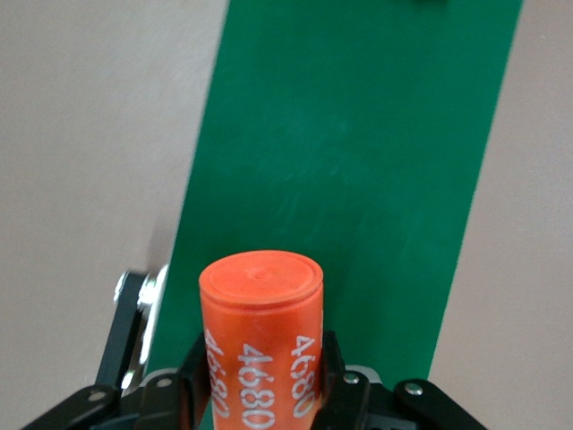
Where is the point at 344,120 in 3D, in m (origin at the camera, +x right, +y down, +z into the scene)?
(0.027, -0.049, 0.174)

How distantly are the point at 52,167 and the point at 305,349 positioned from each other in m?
0.20

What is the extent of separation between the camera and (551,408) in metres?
0.29

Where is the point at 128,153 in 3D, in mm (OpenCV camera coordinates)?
(-104, -42, 223)

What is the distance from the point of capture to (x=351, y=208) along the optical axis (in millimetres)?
177

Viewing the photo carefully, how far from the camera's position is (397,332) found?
186 millimetres

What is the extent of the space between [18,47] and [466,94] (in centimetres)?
26.1

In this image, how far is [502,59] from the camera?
0.18m

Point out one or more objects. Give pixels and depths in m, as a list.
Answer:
- orange cylinder (260,336): 0.110 m

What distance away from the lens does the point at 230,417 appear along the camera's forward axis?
0.12 m

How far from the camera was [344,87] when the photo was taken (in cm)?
17.2

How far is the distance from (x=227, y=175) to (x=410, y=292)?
4.47 inches

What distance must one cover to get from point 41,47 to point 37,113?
1.56 inches

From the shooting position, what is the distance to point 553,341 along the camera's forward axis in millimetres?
290

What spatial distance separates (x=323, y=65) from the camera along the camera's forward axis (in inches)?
6.66

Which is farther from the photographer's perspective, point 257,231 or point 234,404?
point 257,231

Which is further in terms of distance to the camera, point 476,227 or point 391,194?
point 476,227

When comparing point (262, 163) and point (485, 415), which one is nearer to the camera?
point (262, 163)
